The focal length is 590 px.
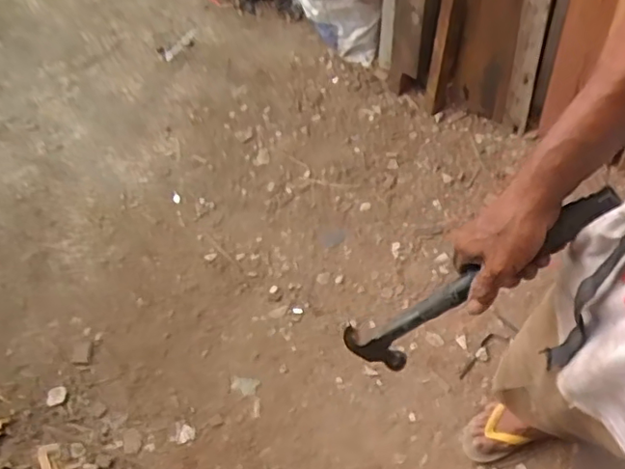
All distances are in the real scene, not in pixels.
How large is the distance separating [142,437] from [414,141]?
96.0cm

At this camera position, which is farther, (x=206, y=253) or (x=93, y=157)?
(x=93, y=157)

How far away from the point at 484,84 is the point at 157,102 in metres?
0.873

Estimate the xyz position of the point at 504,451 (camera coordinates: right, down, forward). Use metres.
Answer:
(0.389, 0.438, 1.156)

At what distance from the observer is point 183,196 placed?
155.0 centimetres

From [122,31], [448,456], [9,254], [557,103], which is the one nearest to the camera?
[448,456]

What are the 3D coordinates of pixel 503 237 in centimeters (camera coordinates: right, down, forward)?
(17.1, 0.3, 50.9)

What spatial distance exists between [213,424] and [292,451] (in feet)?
0.612

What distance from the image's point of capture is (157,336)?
1.412 m

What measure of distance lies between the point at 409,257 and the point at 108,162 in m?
0.845

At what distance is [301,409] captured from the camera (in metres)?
1.304

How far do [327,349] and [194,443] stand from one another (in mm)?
348

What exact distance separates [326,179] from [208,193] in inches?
12.10

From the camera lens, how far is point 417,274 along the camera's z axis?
135.5cm

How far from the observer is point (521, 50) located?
4.233 ft

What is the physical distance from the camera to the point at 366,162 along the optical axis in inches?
59.91

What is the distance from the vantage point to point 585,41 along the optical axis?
4.152 feet

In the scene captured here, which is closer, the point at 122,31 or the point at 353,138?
the point at 353,138

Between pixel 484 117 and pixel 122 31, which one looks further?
pixel 122 31

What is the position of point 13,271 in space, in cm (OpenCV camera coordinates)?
(-73.3, 9.1, 152.3)

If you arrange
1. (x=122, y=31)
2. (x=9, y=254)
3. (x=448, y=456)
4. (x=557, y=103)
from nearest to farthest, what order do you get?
1. (x=448, y=456)
2. (x=557, y=103)
3. (x=9, y=254)
4. (x=122, y=31)

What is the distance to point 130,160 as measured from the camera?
1.606 metres

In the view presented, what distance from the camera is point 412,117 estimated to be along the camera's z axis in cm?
154.1
